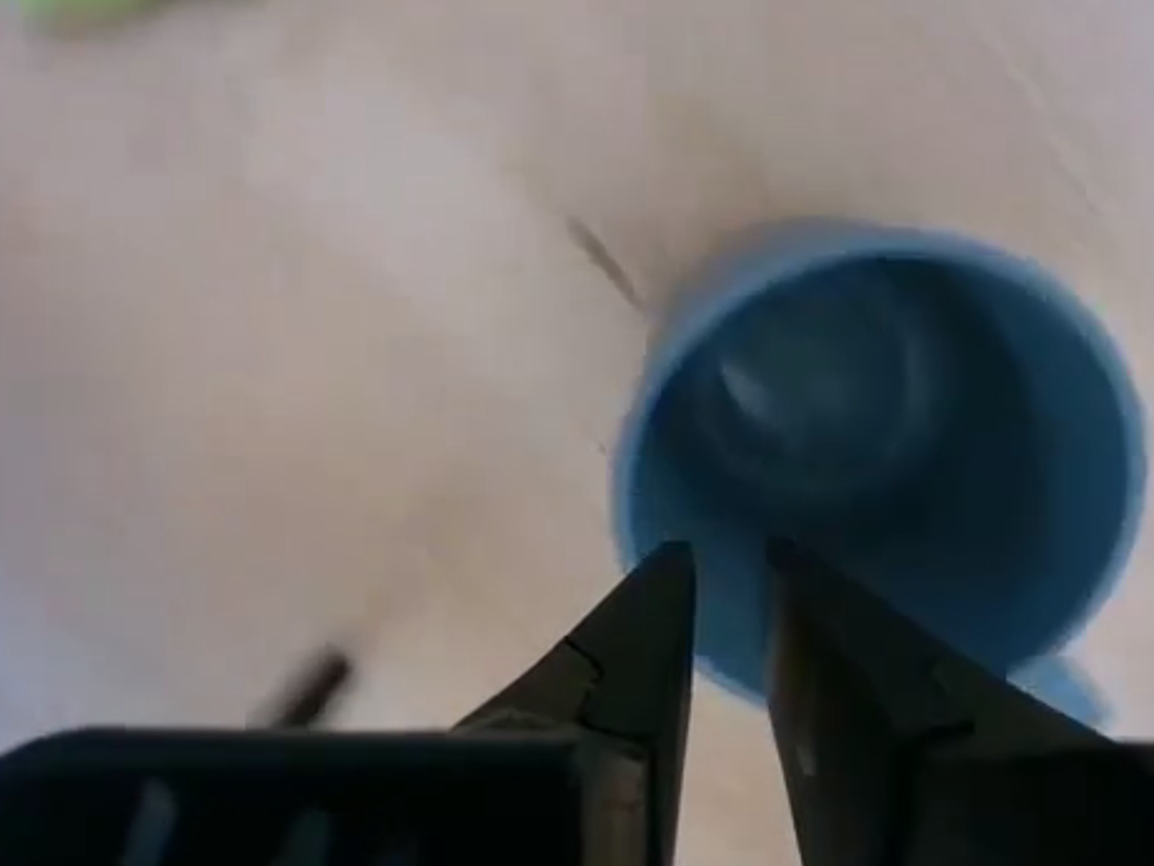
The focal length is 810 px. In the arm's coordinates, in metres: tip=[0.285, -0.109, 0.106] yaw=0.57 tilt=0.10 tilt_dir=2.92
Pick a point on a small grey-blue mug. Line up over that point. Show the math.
Small grey-blue mug: pixel (887, 411)
Where the gripper would land: (721, 390)
Gap right in the image ≈ 0.044 m
Gap up in the image ≈ -0.006 m
Image right, in the arm's axes = (cos(yaw), sin(yaw)) = (cos(0.57), sin(0.57)) = (0.842, 0.540)
Image up, in the arm's axes = (-sin(yaw), cos(yaw)) = (-0.540, 0.842)
Move = gap right × image right + gap up × image up = 0.044 × (0.842, 0.540) + (-0.006) × (-0.540, 0.842) = (0.040, 0.019) m
Target = tip + move = (0.285, -0.109) + (0.040, 0.019) = (0.325, -0.090) m
Length of the move = √(0.040² + 0.019²) = 0.044 m
Lined up to begin with (within 0.02 m)? 0.044 ≥ 0.02, so no
